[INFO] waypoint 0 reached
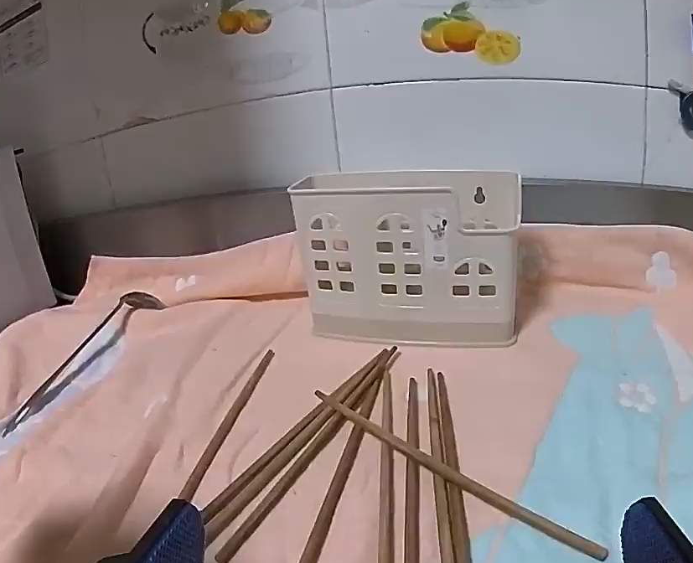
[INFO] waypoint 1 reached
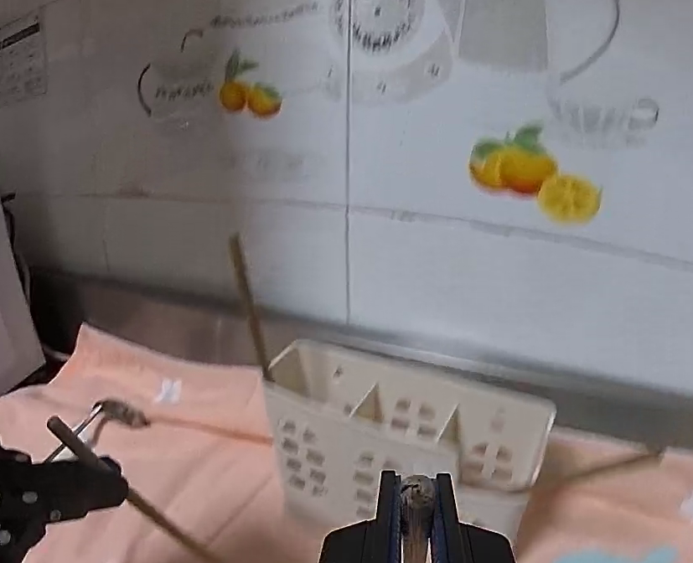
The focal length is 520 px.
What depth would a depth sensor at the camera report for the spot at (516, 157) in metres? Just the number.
0.355
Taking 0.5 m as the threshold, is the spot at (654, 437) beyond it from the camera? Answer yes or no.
no
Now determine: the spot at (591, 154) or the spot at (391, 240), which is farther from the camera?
spot at (391, 240)
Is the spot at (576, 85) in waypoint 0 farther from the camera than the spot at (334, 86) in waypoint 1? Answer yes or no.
yes
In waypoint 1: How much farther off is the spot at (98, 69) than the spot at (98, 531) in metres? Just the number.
0.105
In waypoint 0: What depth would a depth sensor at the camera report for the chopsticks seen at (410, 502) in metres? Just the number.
0.282
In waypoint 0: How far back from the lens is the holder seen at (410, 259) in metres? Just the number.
0.426
